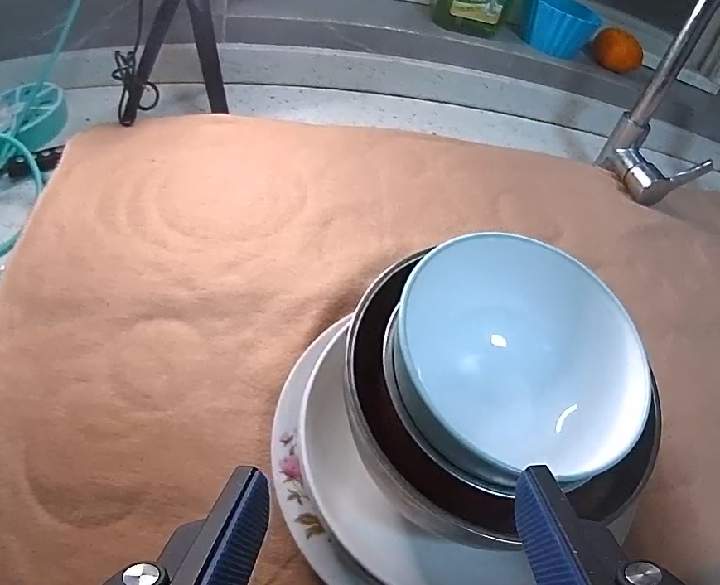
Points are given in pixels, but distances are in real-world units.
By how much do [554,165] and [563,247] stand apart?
12.6 cm

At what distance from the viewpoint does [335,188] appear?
0.404m

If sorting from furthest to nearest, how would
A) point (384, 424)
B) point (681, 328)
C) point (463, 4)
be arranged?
point (463, 4)
point (681, 328)
point (384, 424)

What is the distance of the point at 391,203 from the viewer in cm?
40.4

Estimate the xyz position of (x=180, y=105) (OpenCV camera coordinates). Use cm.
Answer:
(-19.9, -20.9, 51.4)

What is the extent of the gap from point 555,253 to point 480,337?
0.055m

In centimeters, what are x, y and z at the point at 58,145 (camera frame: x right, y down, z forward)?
(-31.4, -15.9, 44.8)

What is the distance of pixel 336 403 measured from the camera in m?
0.237

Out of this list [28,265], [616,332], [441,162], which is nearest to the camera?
[616,332]

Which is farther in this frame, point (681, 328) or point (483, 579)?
point (681, 328)

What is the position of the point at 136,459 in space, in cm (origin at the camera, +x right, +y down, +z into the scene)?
(-12.4, 8.8, 24.8)

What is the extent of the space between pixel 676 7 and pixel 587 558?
35.84 inches

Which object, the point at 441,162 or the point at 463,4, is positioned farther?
the point at 463,4

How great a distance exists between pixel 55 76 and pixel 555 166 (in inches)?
23.03

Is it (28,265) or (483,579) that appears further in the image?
(28,265)

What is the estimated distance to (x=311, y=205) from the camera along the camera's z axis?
15.22 inches

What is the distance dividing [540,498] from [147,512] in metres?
0.216

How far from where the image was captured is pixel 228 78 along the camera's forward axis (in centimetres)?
54.8

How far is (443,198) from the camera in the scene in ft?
1.381

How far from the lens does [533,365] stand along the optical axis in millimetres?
201

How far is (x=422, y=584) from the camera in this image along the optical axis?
0.185 meters

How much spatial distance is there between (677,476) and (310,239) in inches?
12.38

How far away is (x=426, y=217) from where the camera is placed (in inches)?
15.72
